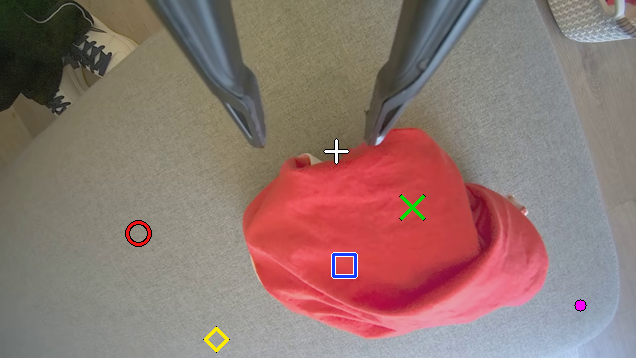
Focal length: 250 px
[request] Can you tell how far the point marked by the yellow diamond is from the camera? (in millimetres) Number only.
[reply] 293
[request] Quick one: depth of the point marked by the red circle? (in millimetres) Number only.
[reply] 265
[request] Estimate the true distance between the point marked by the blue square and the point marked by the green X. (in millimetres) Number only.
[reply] 55
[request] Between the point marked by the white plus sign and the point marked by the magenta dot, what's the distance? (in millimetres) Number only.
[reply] 316
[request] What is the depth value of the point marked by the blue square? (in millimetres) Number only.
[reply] 154
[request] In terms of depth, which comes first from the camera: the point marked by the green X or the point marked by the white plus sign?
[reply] point marked by the green X
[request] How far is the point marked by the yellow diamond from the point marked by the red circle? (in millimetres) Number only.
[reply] 155
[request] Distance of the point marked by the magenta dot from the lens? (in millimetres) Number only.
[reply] 252
